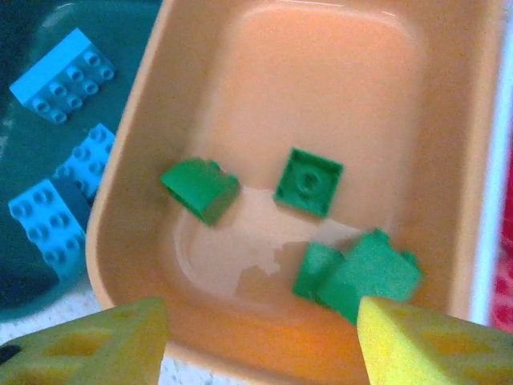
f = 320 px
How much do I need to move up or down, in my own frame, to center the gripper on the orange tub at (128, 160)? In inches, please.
up by 0.8 inches
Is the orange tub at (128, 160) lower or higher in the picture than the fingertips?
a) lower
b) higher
b
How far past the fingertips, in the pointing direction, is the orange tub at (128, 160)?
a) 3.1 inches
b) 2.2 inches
a
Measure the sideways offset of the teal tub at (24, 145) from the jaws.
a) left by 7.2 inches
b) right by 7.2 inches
a
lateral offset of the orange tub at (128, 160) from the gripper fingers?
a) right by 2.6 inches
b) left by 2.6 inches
b
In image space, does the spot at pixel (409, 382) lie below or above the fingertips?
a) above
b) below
b
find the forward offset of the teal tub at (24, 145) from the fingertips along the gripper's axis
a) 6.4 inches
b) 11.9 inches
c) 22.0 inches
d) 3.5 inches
a
